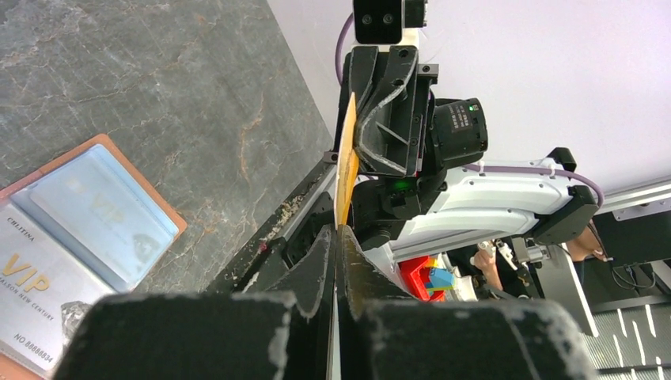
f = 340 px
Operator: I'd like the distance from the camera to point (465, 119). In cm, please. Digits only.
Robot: 33.9
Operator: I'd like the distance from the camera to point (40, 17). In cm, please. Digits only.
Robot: 26.3
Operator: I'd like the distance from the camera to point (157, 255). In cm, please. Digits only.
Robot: 27.7
